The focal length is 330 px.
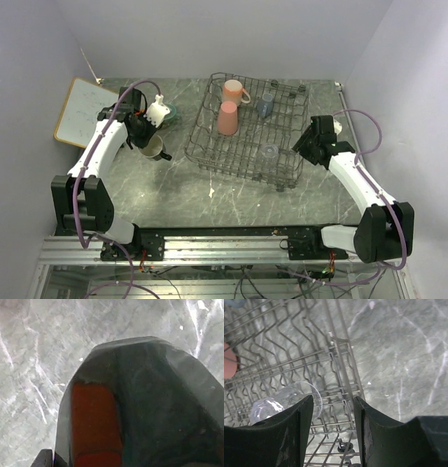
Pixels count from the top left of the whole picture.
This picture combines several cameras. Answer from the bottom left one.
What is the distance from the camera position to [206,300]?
0.247m

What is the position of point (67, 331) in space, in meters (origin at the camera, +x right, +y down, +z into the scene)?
(-0.035, -0.040, 0.259)

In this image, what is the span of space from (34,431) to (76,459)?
0.657 ft

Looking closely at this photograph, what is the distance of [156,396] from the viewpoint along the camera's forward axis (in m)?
0.105

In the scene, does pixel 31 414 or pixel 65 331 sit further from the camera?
pixel 31 414

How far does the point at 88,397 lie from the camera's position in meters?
0.118

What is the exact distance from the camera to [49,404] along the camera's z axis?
0.278 metres

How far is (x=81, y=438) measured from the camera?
103mm

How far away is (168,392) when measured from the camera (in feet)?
0.350

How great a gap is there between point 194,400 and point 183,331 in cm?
15.7

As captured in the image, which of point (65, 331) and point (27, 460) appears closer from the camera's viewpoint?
point (65, 331)

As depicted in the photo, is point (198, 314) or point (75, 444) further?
point (198, 314)

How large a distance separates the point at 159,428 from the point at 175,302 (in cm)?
17.2

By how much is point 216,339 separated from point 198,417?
0.559ft

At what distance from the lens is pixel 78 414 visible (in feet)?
0.374

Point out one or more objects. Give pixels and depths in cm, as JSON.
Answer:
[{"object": "black mug", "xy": [158, 416], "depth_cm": 9.8}]

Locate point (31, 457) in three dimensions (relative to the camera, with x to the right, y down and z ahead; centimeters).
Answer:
(-7.5, 6.9, 29.6)

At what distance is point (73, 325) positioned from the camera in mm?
257
